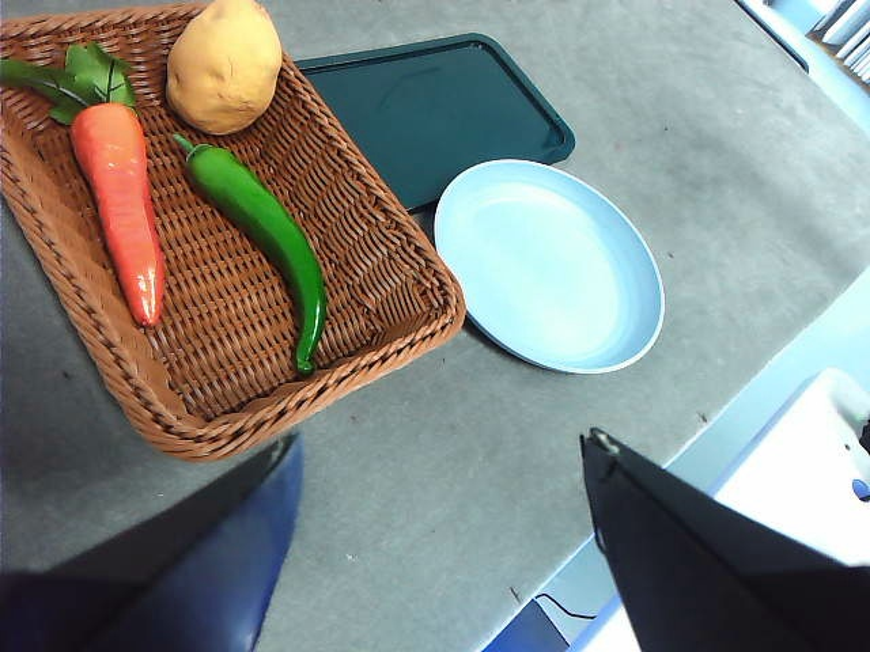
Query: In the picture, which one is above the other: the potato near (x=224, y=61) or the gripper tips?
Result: the potato near (x=224, y=61)
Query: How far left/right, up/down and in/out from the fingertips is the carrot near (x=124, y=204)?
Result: left by 18 cm, up by 1 cm, forward by 23 cm
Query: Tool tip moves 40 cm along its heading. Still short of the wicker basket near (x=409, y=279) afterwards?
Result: no
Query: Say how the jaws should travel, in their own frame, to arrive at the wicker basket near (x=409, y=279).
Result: left by 2 cm, down by 4 cm, forward by 26 cm
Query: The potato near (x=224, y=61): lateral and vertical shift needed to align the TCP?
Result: left by 13 cm, up by 9 cm
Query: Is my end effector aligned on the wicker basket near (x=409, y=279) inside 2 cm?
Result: no
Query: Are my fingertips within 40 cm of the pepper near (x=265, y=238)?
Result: yes
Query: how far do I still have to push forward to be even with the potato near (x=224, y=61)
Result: about 30 cm
